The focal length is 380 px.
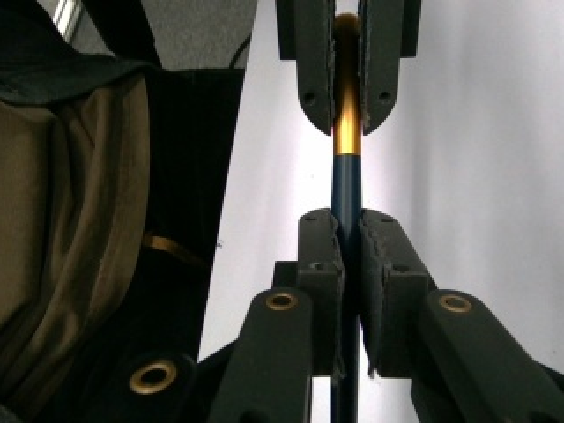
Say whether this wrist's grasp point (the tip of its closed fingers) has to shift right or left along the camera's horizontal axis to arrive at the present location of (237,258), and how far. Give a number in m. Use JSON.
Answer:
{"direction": "left", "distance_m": 0.038}

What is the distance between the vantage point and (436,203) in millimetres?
180

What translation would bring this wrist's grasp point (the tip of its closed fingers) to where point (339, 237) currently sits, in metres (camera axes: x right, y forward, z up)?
(-0.003, -0.025, 0.001)

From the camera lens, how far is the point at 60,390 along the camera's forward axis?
27.0cm

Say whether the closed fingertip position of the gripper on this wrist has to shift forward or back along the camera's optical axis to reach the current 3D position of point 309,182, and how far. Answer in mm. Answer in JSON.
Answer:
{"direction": "forward", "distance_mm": 83}

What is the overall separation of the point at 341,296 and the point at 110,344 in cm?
26.8

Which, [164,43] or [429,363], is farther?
[164,43]

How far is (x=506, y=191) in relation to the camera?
17.6cm

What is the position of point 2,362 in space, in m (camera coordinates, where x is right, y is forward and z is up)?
(-0.180, 0.258, -0.098)

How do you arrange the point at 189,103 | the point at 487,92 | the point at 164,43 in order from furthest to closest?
the point at 164,43 > the point at 189,103 > the point at 487,92

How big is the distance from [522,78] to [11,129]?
0.318 metres

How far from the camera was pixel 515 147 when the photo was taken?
182mm

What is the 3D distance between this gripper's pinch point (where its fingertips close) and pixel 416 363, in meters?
0.050

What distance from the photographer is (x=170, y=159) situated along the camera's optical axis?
34.6 centimetres

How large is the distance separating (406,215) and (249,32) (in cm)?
100.1

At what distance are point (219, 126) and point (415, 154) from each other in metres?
0.227

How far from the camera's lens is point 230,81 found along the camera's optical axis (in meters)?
0.396

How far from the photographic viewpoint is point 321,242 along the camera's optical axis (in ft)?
0.246

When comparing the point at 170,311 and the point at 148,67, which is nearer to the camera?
the point at 170,311

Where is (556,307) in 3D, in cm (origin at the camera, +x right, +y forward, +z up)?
(11.8, 15.6, -4.1)

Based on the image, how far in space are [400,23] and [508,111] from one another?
0.455 feet

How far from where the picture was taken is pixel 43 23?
0.382 metres

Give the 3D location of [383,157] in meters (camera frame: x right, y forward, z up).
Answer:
(0.052, 0.193, 0.027)

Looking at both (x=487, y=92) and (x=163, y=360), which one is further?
(x=487, y=92)

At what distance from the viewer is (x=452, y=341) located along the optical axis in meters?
0.052

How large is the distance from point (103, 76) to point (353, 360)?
1.135 ft

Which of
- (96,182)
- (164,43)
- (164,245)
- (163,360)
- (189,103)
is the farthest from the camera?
(164,43)
